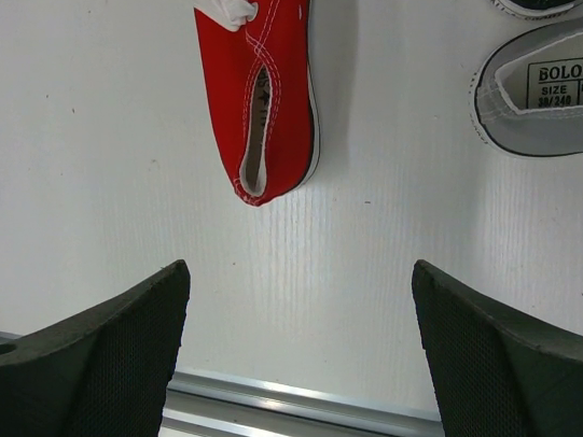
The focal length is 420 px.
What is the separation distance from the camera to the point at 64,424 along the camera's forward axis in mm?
73

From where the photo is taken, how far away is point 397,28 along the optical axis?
0.244m

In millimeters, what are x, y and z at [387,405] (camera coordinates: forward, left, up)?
(295, -68, -132)

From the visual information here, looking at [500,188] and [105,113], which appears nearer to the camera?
[500,188]

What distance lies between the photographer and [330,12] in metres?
0.255

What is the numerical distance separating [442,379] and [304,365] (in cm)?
20.8

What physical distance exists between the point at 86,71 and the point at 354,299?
0.265 m

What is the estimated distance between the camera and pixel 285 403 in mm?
326

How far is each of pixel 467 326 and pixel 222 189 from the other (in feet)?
0.758

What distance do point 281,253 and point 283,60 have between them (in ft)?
0.445

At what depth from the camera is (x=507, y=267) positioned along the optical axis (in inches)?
9.81

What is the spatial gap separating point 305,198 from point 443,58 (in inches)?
4.74

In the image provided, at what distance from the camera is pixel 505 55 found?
0.183 m

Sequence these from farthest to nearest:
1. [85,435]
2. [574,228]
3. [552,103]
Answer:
1. [574,228]
2. [552,103]
3. [85,435]

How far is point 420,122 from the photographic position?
25.0 cm

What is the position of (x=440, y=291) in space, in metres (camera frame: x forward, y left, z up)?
(0.115, -0.041, -0.020)

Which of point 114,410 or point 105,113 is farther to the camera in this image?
point 105,113

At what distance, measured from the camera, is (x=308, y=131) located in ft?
0.787

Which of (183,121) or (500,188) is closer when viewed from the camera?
(500,188)

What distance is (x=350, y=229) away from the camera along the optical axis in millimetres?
278

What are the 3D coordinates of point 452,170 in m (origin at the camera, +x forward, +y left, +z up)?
(0.249, -0.096, 0.029)

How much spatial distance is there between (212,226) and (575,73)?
0.242 metres

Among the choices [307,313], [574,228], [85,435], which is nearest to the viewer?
[85,435]
